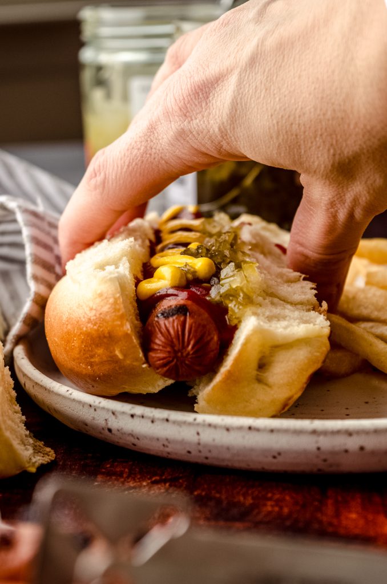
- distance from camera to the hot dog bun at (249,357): 0.284m.
